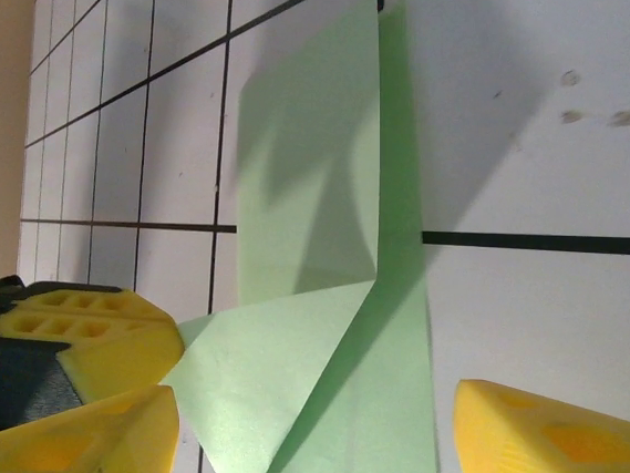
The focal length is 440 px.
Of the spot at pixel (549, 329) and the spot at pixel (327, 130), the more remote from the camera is the spot at pixel (327, 130).
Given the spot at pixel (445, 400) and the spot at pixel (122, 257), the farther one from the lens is the spot at pixel (122, 257).
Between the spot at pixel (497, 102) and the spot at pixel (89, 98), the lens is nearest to the spot at pixel (497, 102).
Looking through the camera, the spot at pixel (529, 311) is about 114 millimeters away.
